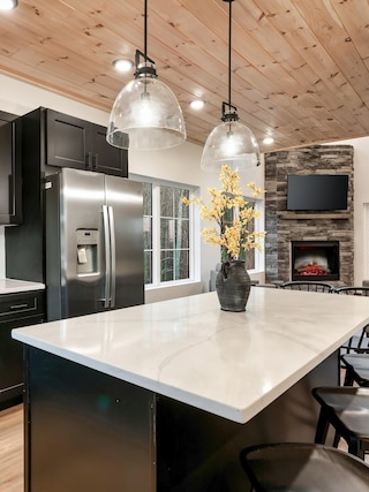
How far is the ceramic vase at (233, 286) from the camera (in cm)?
180.6
